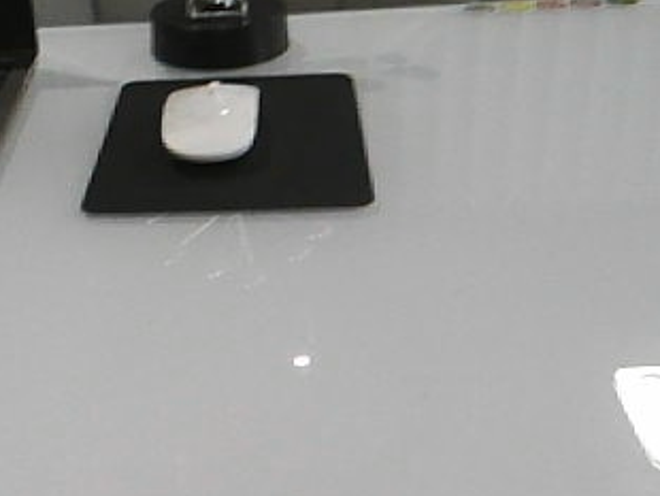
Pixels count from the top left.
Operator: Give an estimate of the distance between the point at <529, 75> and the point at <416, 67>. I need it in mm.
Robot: 78 millimeters
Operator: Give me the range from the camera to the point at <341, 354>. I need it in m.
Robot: 0.458 meters
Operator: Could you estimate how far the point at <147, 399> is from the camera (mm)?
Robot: 428 millimeters
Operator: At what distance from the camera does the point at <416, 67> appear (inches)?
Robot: 30.4 inches
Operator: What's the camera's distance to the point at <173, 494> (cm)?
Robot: 37.7 centimeters
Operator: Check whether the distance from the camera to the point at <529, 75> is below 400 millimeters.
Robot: nope
